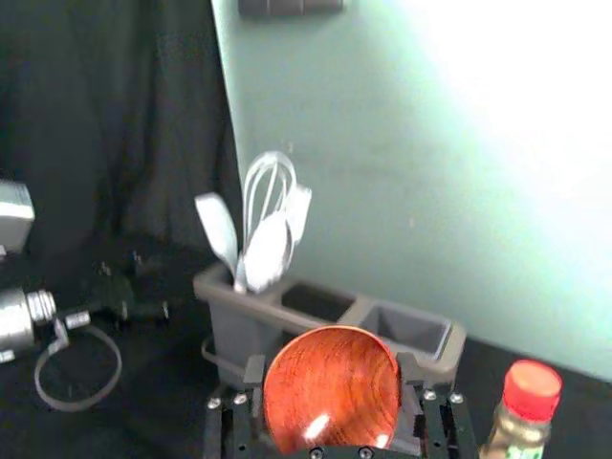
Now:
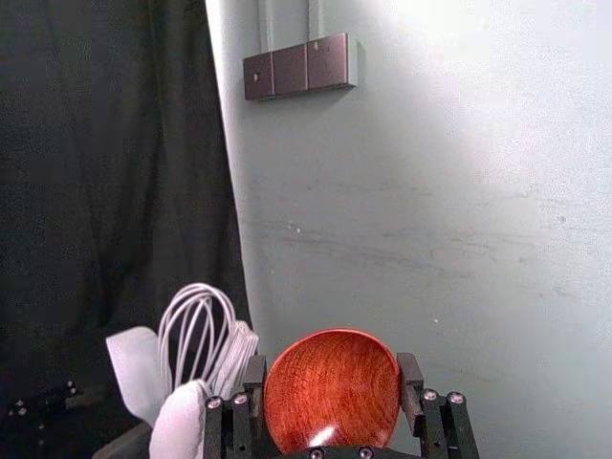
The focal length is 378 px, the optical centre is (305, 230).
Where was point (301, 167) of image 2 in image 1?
[294, 87]
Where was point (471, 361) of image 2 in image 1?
[437, 254]
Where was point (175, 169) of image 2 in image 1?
[172, 88]
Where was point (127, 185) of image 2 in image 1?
[130, 103]
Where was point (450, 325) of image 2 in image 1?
[422, 225]
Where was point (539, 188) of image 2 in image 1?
[502, 107]
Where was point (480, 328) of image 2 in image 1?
[446, 226]
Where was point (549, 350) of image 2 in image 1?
[498, 240]
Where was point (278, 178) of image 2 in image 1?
[271, 97]
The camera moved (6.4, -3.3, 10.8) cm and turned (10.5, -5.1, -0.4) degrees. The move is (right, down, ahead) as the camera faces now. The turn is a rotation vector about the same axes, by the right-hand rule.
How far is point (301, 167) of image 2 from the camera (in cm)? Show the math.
Match in image 1: (294, 87)
Lens distortion: small
With the camera's turn undone = (294, 87) rotated by (-10.5, 5.1, 0.4) degrees = (328, 162)
Disparity in x = 328 - 301 = 27 px
Pixels from centre = 328 - 305 = 23 px
Depth = (focal length * move right - pixels from centre * move ahead) / disparity = (378 * 6.4 - 23 * 10.8) / 27 = (2419.2 - 248.4) / 27 = 2170.8 / 27 = 80.4 cm
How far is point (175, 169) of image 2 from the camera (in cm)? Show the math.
Match in image 1: (172, 88)
Lens distortion: small
With the camera's turn undone = (172, 88) rotated by (-10.5, 5.1, 0.4) degrees = (215, 165)
Disparity in x = 215 - 175 = 40 px
Pixels from centre = 215 - 305 = -90 px
Depth = (focal length * move right - pixels from centre * move ahead) / disparity = (378 * 6.4 - (-90) * 10.8) / 40 = (2419.2 - (-972)) / 40 = 3391.2 / 40 = 84.8 cm
